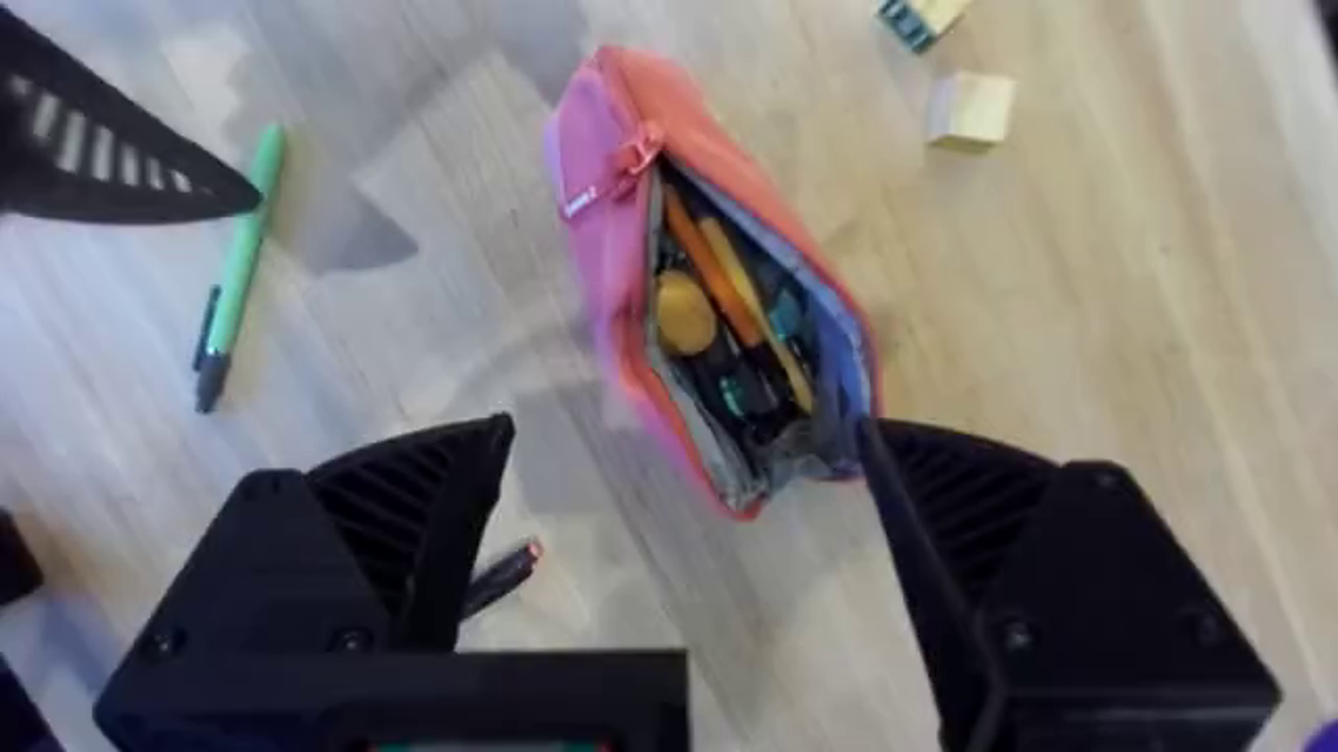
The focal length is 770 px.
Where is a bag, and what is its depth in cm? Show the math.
Pixel: (732, 326)
Edges: (556, 109), (839, 477)
Span in pixels = √((839 - 556)² + (477 - 109)²) = 464 px
Actual span ≈ 21.9 cm
Distance from the camera = focal length · actual span / span in pixels = 770 · 21.9 / 464 = 36.3 cm
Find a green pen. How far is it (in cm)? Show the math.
Pixel: (224, 310)
Edges: (197, 411), (275, 127)
Span in pixels = √((275 - 197)² + (411 - 127)²) = 295 px
Actual span ≈ 14.5 cm
Distance from the camera = focal length · actual span / span in pixels = 770 · 14.5 / 295 = 37.8 cm
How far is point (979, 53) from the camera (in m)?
0.396
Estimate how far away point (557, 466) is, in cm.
40.6
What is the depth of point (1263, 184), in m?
0.417
